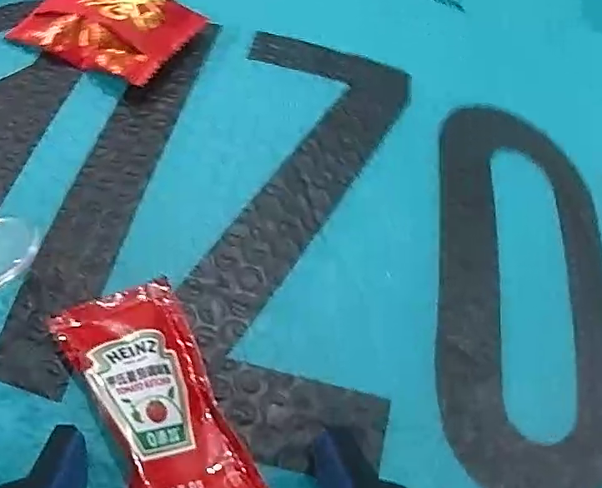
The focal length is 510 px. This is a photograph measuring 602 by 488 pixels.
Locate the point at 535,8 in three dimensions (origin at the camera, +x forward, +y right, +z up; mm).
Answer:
(315, 175, 170)

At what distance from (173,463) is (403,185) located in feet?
0.41

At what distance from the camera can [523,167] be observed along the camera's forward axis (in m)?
0.21

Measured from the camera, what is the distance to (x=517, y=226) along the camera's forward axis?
0.620 feet

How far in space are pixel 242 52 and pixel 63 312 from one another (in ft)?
0.44

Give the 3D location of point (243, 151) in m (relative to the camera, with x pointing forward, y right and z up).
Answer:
(0.176, -0.019, 0.032)

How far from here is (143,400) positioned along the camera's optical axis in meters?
0.11

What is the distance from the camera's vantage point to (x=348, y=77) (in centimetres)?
21.3

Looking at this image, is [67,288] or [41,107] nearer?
[67,288]

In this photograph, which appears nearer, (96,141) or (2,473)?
(2,473)

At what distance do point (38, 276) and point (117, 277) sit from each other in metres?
0.02

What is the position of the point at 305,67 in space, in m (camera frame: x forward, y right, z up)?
(0.211, 0.004, 0.075)

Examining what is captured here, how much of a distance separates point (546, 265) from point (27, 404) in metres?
0.18

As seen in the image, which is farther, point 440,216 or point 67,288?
point 440,216

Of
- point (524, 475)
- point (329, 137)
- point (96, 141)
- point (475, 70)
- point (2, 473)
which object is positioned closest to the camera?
point (2, 473)

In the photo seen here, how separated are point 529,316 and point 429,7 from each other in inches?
7.56

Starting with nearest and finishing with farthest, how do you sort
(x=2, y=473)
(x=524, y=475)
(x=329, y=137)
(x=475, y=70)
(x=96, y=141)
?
(x=2, y=473)
(x=524, y=475)
(x=96, y=141)
(x=329, y=137)
(x=475, y=70)

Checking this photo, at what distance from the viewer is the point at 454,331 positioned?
0.16 metres

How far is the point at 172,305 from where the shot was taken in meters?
0.14

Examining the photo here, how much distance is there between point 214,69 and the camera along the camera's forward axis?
199 mm

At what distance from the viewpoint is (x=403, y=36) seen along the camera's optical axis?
0.801 ft

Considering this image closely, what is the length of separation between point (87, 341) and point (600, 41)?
39.2cm

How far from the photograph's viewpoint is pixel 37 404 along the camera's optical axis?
0.12m
